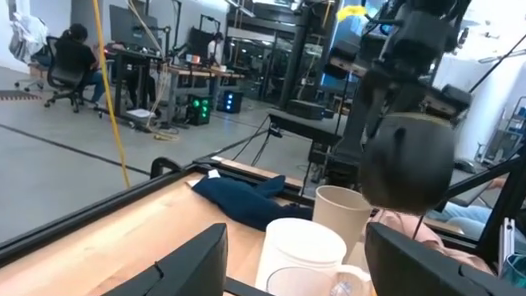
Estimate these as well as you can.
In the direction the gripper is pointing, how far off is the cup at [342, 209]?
0.273 m

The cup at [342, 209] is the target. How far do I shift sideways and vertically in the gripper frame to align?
0.081 m to the right, 0.114 m down

